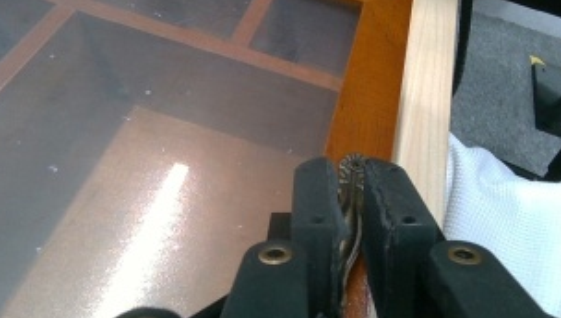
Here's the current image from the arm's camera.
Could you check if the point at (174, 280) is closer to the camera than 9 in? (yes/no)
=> yes
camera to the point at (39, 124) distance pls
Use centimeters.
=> About 17.8 cm from the camera.
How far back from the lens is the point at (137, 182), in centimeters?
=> The depth is 16.9 cm.
